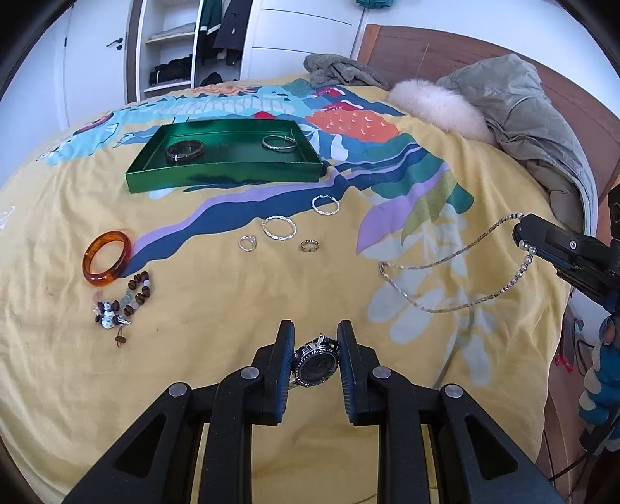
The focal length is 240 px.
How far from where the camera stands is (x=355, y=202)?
1.054 ft

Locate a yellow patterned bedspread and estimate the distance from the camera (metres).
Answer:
(213,349), 0.175 metres

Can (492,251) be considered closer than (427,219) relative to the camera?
Yes

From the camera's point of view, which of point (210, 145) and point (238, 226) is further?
point (210, 145)

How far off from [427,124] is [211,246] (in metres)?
0.54

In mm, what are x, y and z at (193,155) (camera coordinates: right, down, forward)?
(-208, -186, 341)

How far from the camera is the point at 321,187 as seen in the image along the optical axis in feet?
1.15

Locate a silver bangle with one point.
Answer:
[279, 142]

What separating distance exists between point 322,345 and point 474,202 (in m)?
0.35

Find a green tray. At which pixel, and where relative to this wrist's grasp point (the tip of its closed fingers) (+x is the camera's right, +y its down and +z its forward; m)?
[217,177], offset (-0.140, -0.159, 0.175)

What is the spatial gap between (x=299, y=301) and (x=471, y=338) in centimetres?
19.3

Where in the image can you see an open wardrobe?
(174, 50)

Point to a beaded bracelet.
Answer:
[124, 302]

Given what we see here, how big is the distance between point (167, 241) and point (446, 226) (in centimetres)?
36.4

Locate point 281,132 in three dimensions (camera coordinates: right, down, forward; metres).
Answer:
(-0.076, -0.293, 0.470)

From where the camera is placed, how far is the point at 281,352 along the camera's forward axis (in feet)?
0.30

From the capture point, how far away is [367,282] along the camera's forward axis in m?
0.25

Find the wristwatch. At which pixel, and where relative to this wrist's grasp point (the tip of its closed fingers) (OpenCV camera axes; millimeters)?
(316, 363), offset (0, 10, -28)

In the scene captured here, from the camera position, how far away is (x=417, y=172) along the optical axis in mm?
382

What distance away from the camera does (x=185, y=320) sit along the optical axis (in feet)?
0.61

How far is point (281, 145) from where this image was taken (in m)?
0.42

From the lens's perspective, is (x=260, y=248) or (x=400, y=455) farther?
(x=260, y=248)

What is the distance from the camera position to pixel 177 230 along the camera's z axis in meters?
0.24
